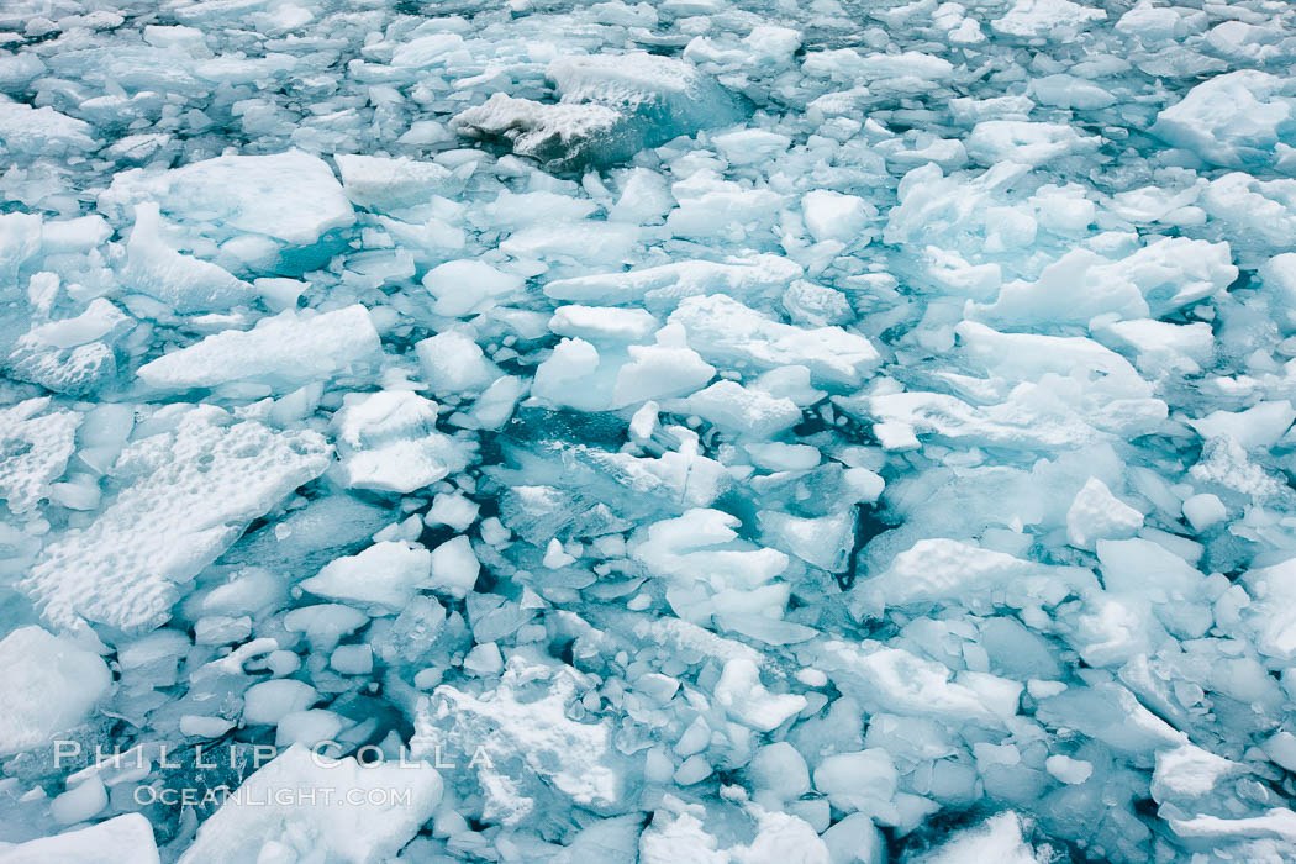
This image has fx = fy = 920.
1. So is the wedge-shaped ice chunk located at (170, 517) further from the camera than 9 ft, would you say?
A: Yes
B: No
A
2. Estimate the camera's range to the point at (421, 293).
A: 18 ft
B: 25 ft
A
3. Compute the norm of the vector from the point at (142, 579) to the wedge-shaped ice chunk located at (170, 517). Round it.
1 ft
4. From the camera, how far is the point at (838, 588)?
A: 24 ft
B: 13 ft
B
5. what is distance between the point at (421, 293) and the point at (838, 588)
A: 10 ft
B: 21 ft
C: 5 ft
A
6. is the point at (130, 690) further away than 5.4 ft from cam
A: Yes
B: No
A
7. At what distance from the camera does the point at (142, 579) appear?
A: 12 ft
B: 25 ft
A
